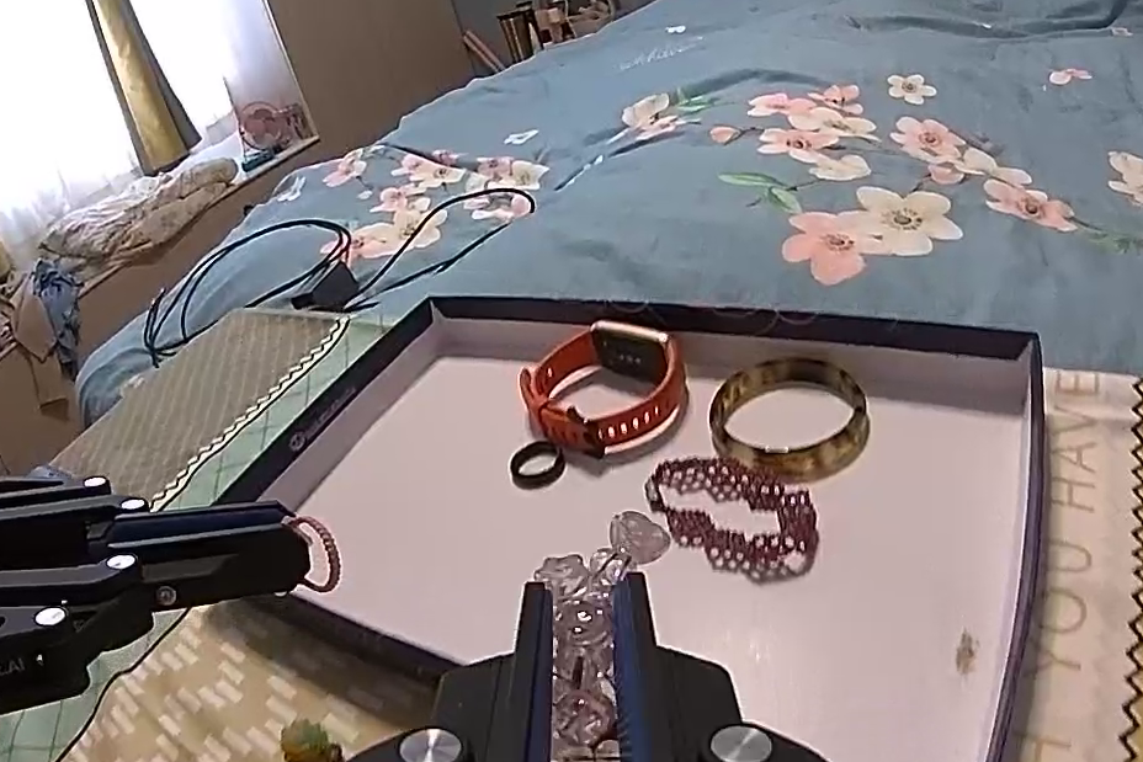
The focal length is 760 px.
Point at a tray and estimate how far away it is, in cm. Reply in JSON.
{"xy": [883, 657], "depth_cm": 20.1}
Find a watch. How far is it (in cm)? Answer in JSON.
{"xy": [637, 352], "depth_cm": 32.7}
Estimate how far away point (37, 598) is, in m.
0.139
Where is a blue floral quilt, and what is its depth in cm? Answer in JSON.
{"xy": [1014, 124], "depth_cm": 68.6}
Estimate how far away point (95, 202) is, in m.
2.063
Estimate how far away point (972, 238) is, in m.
0.490
